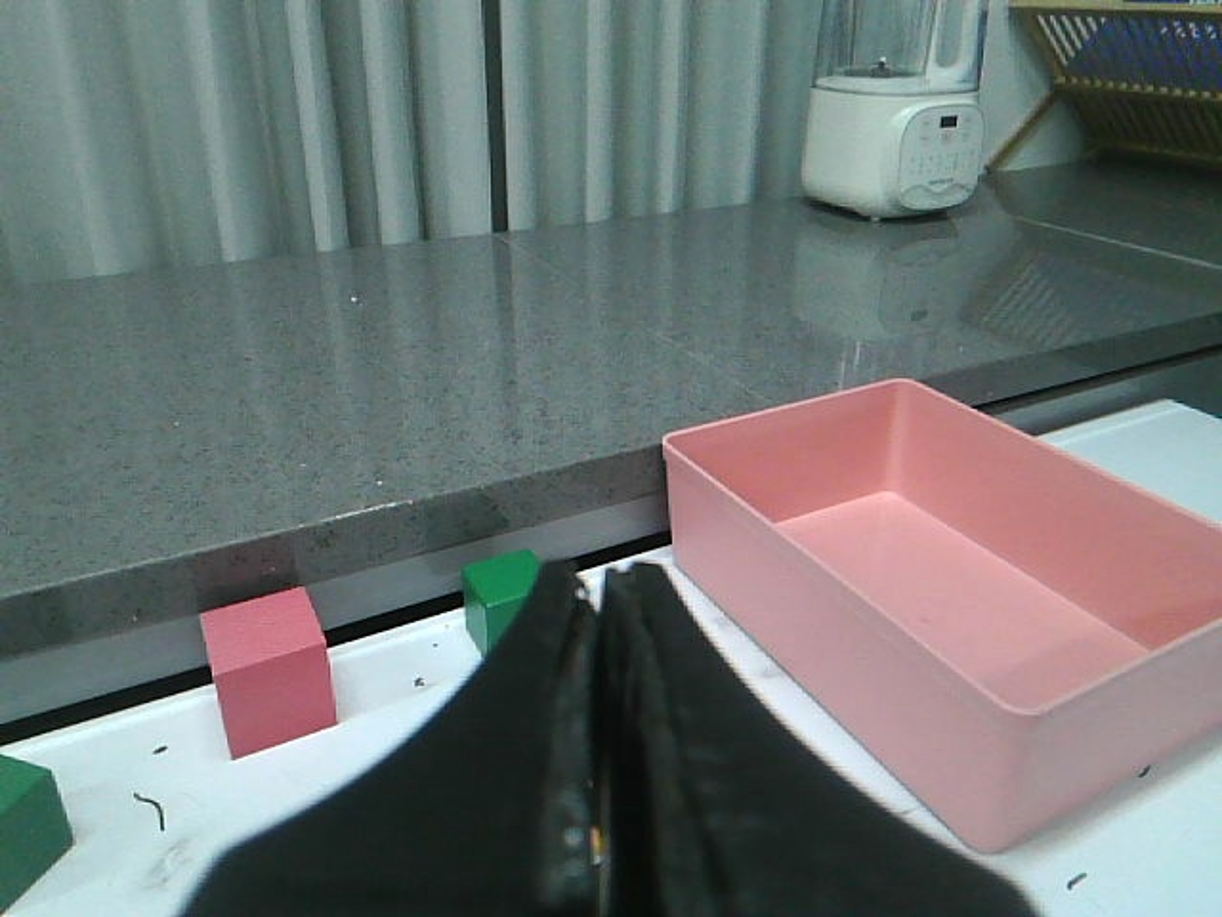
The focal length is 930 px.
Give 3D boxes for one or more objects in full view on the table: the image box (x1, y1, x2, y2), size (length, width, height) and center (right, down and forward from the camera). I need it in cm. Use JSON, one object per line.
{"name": "red block", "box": [200, 588, 336, 758], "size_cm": [6.0, 5.9, 5.8], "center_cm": [-19.7, 12.3, 55.3]}

